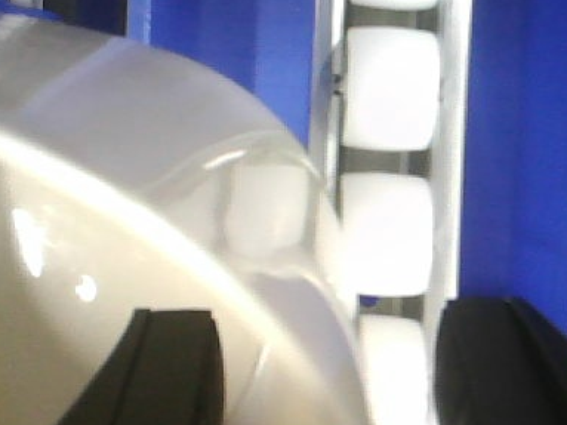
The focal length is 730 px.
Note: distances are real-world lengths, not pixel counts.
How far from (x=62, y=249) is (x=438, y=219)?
9.5 cm

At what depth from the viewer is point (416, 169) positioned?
19.4 centimetres

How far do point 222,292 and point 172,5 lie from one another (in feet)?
1.938

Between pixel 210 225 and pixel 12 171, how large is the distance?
10.3 cm

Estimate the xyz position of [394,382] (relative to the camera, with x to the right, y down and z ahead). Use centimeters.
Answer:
(2.9, 4.4, 19.2)

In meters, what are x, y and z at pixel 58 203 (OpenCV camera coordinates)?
(-0.055, -0.002, 0.183)

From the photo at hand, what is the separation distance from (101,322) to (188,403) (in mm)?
104

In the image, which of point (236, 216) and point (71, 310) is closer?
point (236, 216)

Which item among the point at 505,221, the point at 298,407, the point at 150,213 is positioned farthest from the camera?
the point at 505,221

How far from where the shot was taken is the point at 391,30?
0.604 ft

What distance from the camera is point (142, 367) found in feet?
0.320

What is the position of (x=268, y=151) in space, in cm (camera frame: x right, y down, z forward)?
(-0.3, -1.0, 12.4)

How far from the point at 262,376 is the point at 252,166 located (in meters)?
0.069

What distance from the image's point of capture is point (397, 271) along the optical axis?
0.189 m

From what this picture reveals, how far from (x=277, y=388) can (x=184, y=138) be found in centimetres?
7.8

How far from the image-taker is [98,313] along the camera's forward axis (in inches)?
7.41

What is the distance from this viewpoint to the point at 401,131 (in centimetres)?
18.8

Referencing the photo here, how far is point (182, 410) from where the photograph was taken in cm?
8.9

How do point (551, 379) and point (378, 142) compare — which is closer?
point (551, 379)

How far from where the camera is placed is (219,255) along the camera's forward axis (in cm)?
9.2

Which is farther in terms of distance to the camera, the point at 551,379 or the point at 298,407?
the point at 298,407

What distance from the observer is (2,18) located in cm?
13.1

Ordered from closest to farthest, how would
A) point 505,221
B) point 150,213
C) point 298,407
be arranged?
point 150,213, point 298,407, point 505,221
